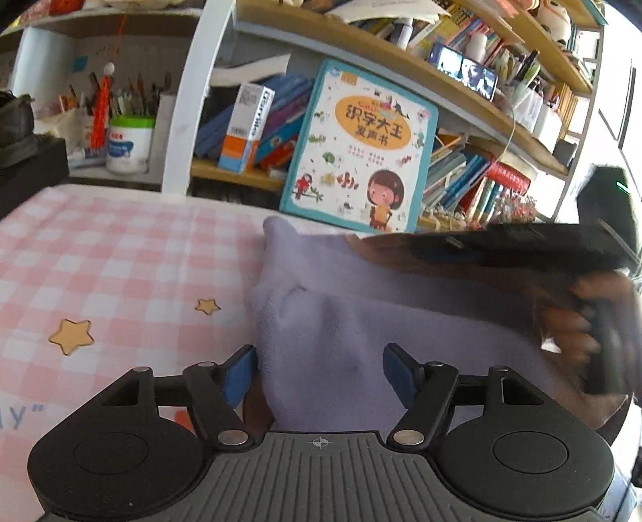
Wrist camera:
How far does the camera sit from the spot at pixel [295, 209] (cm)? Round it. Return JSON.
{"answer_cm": 46}

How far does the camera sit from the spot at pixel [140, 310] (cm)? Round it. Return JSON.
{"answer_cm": 19}

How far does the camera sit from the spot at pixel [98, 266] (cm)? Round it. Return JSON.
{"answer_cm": 21}

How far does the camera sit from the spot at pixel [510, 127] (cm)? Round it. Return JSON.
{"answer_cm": 51}

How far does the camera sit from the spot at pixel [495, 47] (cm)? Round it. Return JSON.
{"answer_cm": 45}

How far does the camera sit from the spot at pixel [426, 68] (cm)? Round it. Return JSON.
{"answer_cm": 41}

